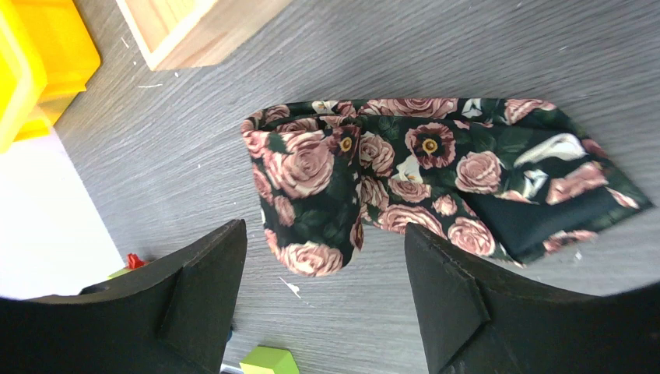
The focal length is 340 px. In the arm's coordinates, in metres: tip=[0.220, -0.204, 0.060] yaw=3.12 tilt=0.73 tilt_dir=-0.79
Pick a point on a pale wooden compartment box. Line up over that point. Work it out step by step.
Pale wooden compartment box: at (188, 31)
Spot straight below the gripper: (324, 229)
Gap right in the image ≈ -0.081 m
Gap up in the image ≈ 0.082 m
Image right, in the arm's axes = (cos(yaw), sin(yaw)) = (cos(3.12), sin(3.12)) = (-1.000, 0.022)
Image up, in the arm's axes = (-sin(yaw), cos(yaw)) = (-0.022, -1.000)
Move = gap right * image right + gap up * image up = -0.081 * (-1.000, 0.022) + 0.082 * (-0.022, -1.000) = (0.079, -0.084) m
Target = tip + move = (0.220, -0.204) + (0.079, -0.084) = (0.299, -0.288) m
Distance to move = sqrt(0.079^2 + (-0.084)^2) = 0.115 m
Lined up already (within 0.02 m)? 0.115 >= 0.02, so no
